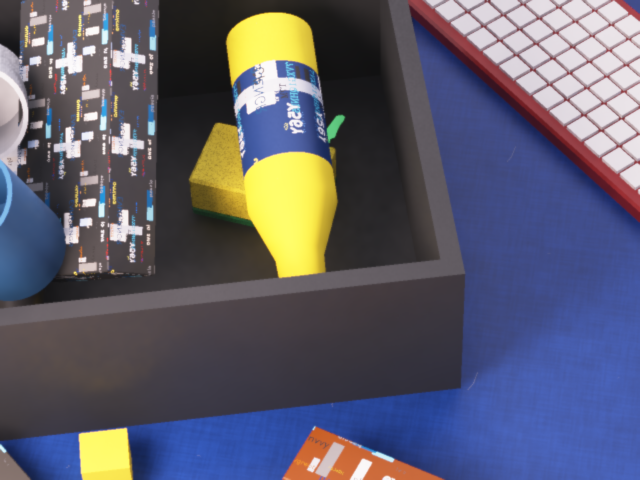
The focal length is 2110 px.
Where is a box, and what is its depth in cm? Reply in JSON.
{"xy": [93, 129], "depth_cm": 134.0}
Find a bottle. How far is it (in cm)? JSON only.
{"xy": [283, 139], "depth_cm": 139.3}
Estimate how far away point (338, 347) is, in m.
1.333
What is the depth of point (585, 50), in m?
1.553
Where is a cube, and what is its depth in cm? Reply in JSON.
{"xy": [106, 455], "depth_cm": 132.2}
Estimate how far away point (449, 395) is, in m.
1.380
